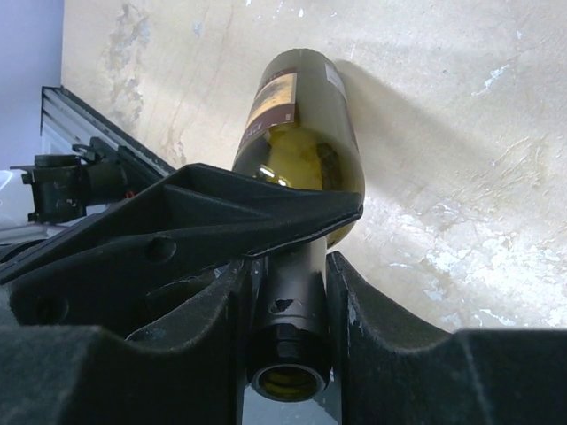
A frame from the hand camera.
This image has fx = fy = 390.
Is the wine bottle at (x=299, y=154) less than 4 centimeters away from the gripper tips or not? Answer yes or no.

No

